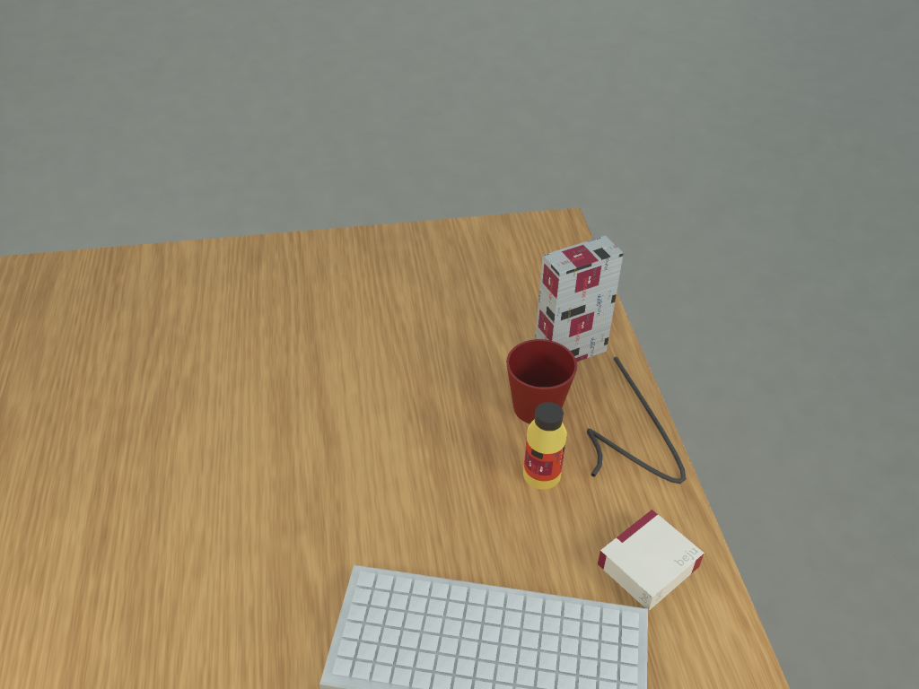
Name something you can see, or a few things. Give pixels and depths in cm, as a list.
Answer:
- cup (541, 372): 110.9 cm
- box (579, 296): 108.3 cm

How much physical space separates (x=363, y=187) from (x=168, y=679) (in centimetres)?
201.6

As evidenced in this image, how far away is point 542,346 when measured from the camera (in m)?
1.088

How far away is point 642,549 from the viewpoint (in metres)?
0.930

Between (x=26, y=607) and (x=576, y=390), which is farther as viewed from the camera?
(x=576, y=390)

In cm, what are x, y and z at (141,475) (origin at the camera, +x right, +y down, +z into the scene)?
(-36.2, 14.9, 102.7)

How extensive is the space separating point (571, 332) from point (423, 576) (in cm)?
36.7

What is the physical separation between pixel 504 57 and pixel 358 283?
7.526ft

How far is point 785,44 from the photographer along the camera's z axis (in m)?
3.438

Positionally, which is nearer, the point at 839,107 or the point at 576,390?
the point at 576,390

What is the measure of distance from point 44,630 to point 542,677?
48.9cm

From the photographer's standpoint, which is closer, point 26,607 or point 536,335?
point 26,607

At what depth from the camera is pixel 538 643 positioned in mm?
868

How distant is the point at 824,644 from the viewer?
165.6 centimetres

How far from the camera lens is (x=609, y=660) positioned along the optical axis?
2.803 ft

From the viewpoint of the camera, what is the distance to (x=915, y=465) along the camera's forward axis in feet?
6.439

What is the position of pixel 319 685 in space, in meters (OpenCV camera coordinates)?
(-0.132, 0.322, 0.850)

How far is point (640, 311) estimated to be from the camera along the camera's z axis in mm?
2316
